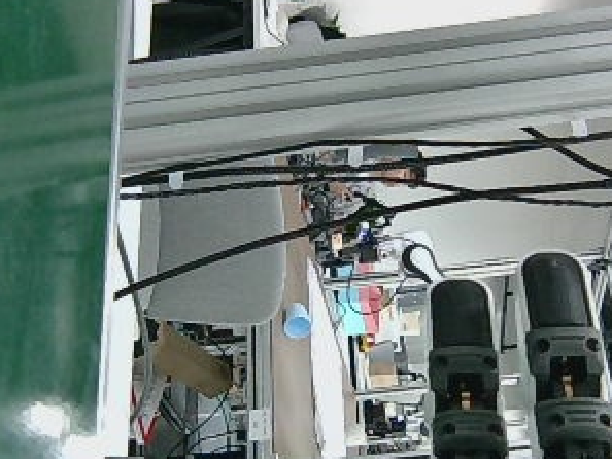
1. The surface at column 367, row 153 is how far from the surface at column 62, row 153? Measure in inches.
12
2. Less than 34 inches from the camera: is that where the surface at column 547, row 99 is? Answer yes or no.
yes
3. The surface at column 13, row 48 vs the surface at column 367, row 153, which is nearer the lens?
surface at column 13, row 48
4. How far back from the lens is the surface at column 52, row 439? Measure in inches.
10
